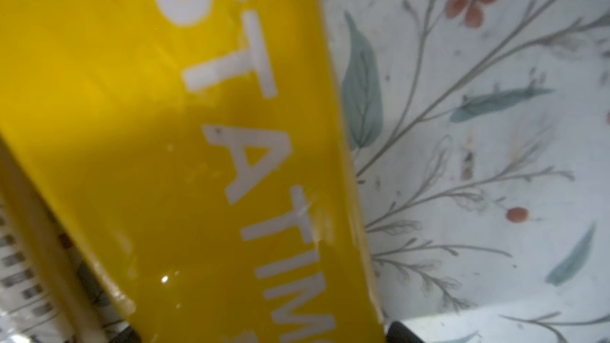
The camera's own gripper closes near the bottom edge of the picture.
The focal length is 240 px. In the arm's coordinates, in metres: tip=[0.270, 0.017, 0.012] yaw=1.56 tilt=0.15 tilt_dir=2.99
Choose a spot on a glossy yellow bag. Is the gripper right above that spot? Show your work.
Glossy yellow bag: pixel (106, 78)
Spot straight below the gripper: (271, 336)
Offset right in the image ≈ -0.037 m
Offset up in the image ≈ 0.085 m
Image right, in the arm's axes = (cos(yaw), sin(yaw)) = (cos(1.56), sin(1.56)) = (0.011, 1.000)
Image up, in the arm's axes = (-sin(yaw), cos(yaw)) = (-1.000, 0.011)
Move = offset right × image right + offset up × image up = -0.037 × (0.011, 1.000) + 0.085 × (-1.000, 0.011) = (-0.085, -0.036) m
Goal = tip + move = (0.270, 0.017) + (-0.085, -0.036) = (0.185, -0.019) m
Length of the move = √((-0.085)² + (-0.036)²) = 0.092 m
Lined up (within 0.02 m)? 0.092 ≥ 0.02, so no
